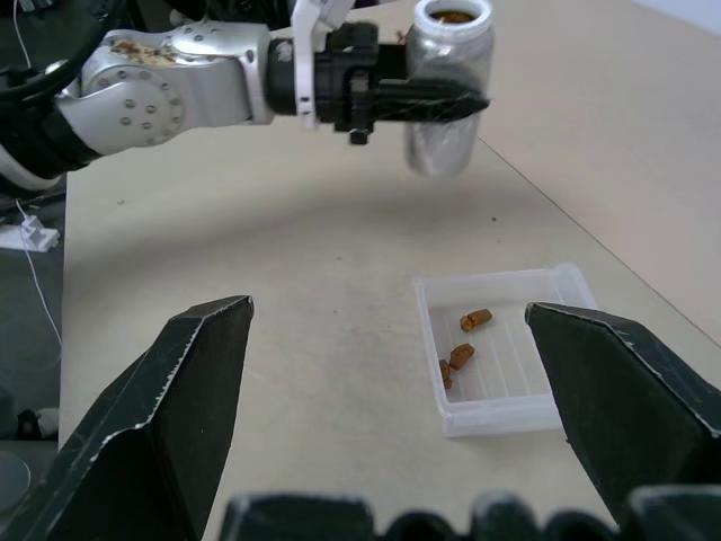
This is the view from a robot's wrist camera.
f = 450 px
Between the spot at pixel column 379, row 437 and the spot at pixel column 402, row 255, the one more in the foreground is the spot at pixel column 379, row 437.
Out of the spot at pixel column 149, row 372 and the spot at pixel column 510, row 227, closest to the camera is the spot at pixel column 149, row 372.
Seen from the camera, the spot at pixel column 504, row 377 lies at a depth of 279 mm.
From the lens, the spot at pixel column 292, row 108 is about 283 mm away.
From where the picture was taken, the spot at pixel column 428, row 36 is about 256 mm away.
